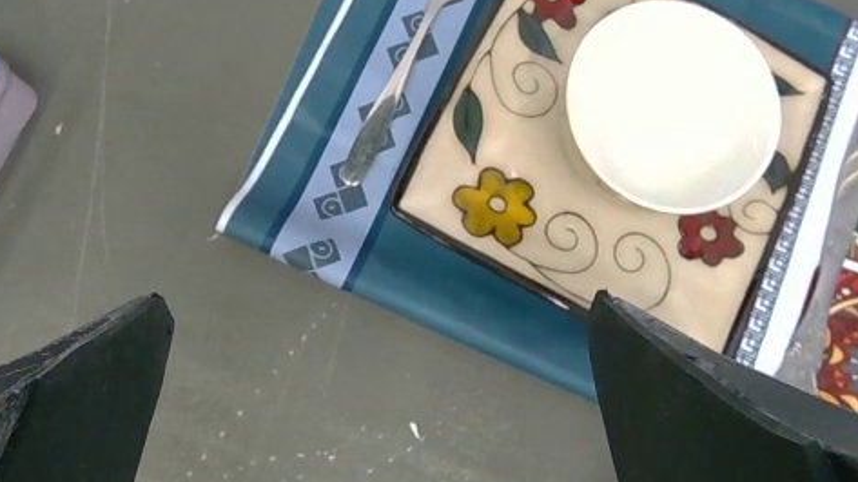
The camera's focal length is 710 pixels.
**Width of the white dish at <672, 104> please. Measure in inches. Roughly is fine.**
~5 in

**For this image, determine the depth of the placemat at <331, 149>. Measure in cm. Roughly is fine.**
~43 cm

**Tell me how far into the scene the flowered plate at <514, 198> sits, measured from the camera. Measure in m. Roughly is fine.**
~0.42 m

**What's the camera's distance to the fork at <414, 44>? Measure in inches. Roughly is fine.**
~17 in

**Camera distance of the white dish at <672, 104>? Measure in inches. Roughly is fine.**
~15 in

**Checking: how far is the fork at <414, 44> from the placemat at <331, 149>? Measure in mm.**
~83 mm

